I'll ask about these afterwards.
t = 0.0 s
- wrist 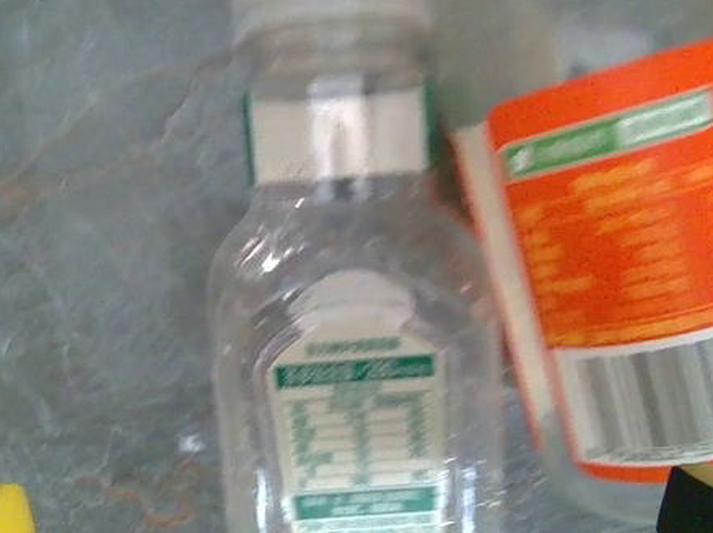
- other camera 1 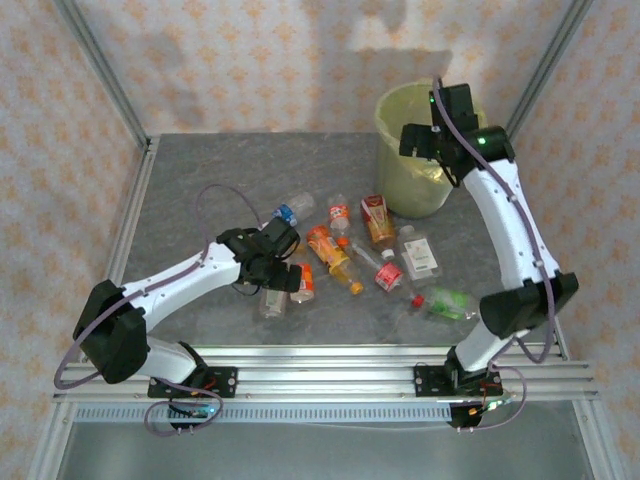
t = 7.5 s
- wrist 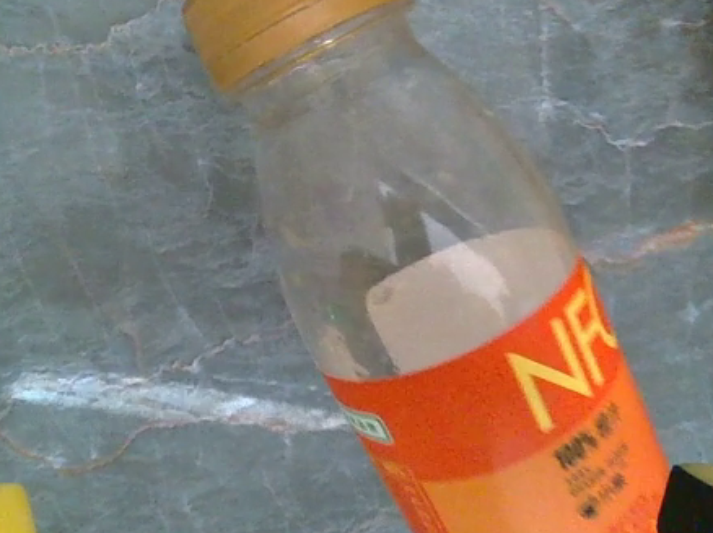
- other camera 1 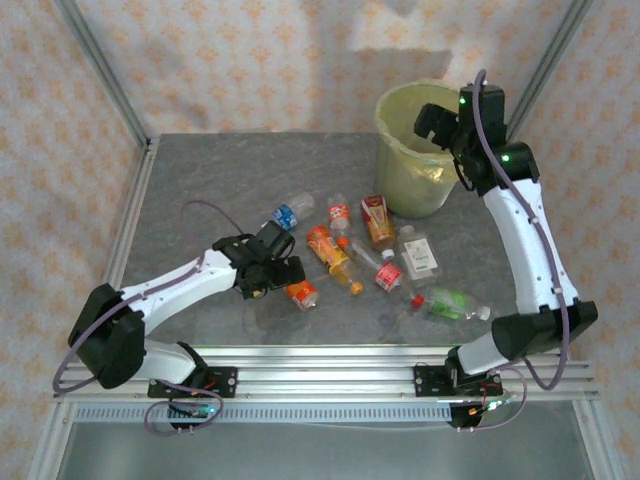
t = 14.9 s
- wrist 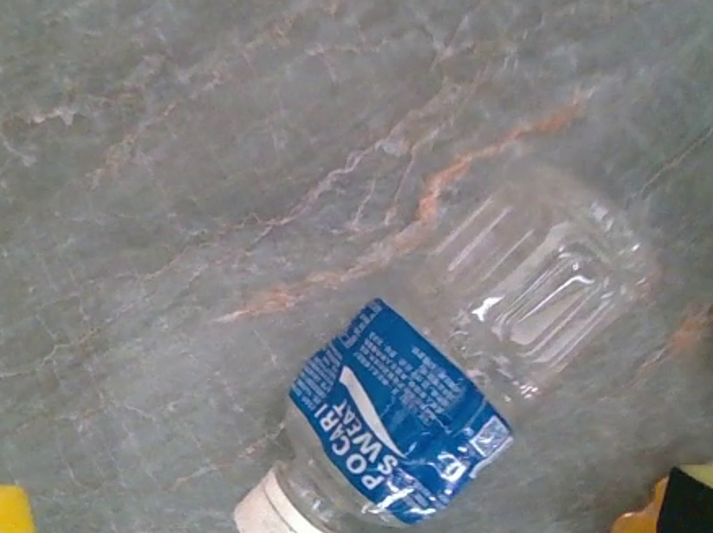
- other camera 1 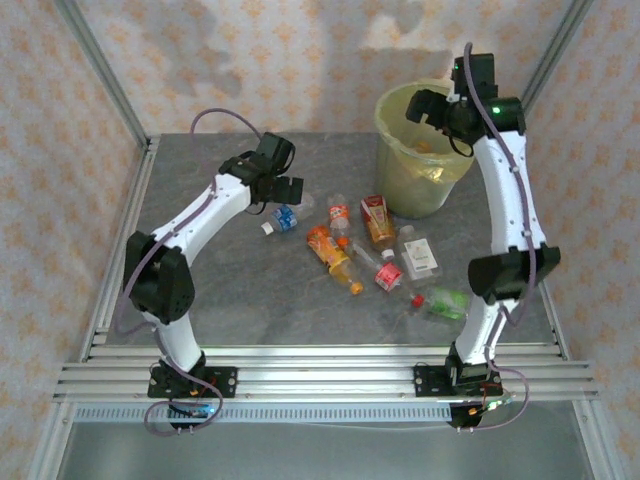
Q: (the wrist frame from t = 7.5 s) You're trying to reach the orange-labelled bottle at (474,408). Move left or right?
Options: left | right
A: right
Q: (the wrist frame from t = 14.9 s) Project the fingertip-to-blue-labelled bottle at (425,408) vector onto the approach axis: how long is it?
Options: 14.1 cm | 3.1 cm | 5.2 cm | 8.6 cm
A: 8.6 cm
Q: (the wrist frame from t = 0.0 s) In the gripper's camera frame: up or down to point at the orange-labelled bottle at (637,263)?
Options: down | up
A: up
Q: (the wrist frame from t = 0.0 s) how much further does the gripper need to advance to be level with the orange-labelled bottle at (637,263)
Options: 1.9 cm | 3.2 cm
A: 3.2 cm
